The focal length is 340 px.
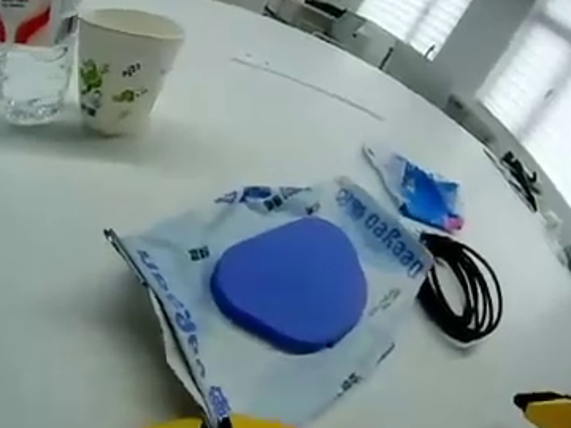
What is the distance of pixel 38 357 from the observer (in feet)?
0.322

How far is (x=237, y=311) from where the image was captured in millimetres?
146

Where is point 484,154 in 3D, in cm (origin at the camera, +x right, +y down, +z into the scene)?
(85.9, -28.2, 123.9)

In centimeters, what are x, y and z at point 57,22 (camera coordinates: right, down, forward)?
(-12.4, -12.3, 14.3)

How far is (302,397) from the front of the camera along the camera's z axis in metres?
0.138

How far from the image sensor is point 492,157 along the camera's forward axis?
1.377 m

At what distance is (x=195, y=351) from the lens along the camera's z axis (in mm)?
124

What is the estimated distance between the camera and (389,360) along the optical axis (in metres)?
0.191

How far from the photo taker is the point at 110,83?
6.96 inches

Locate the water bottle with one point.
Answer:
(37, 24)

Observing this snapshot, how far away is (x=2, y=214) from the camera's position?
0.130m

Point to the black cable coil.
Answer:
(465, 286)

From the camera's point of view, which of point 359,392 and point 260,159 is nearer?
point 359,392

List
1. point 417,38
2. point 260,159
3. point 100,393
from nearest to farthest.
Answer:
point 100,393 → point 260,159 → point 417,38

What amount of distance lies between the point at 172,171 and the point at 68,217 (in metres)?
0.078

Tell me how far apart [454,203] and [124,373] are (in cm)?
42.1

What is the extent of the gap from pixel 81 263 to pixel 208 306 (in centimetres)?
6.5

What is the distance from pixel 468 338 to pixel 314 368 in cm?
17.0

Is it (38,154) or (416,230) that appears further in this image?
(416,230)
